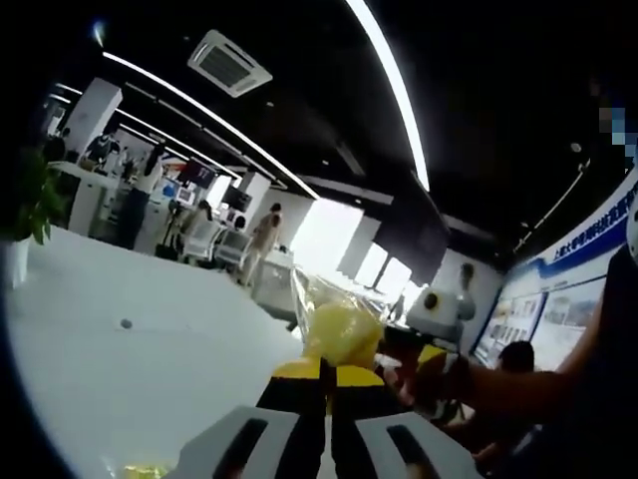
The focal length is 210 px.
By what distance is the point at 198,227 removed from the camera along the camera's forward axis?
2.073 meters

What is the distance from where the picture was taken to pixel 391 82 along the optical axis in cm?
104.3

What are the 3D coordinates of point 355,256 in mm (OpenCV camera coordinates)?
(535, -22, 4377)

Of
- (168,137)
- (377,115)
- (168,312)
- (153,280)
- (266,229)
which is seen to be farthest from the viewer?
(168,137)

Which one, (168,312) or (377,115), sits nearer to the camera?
(168,312)

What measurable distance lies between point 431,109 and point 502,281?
3146 millimetres

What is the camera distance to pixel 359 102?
1.870m

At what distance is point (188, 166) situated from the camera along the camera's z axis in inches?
91.83

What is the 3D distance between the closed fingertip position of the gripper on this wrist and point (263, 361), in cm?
55.4

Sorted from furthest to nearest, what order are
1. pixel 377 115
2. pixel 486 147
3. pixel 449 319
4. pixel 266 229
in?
pixel 266 229 > pixel 377 115 > pixel 486 147 > pixel 449 319

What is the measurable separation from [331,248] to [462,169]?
314.2 cm

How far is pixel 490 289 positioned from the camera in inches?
114.50

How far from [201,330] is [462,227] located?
3494mm

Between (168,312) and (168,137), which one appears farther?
(168,137)

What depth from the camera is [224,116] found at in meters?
2.908

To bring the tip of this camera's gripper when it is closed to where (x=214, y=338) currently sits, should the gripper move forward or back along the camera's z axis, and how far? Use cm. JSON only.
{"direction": "forward", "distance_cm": 40.8}

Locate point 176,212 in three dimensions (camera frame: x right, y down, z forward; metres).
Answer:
(-2.280, -0.687, 2.498)

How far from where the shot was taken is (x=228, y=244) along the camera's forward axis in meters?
2.648

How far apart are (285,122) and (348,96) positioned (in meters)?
1.282

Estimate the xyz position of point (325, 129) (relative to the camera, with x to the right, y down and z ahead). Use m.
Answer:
(-0.059, -1.836, 2.616)

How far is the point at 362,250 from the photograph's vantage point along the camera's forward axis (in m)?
4.349

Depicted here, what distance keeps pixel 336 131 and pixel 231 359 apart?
9.515ft

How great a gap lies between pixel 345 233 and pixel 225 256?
266.4cm

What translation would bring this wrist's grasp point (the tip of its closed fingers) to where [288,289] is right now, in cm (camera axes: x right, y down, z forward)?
(-30.2, 18.6, 141.7)

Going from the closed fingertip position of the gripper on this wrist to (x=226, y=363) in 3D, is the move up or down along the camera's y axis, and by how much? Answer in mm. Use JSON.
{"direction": "down", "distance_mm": 230}

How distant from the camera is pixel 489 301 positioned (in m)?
2.861

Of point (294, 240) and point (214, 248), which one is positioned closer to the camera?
point (214, 248)
